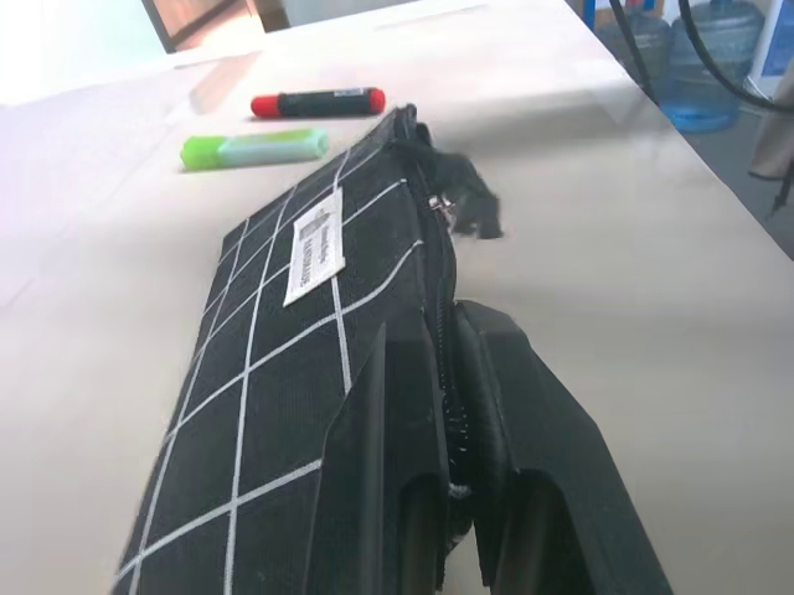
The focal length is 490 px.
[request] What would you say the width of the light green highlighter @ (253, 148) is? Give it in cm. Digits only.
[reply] 2.4
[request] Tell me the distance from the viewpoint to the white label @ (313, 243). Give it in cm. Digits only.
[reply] 18.1
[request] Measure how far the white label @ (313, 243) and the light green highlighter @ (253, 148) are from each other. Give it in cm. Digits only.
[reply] 24.3
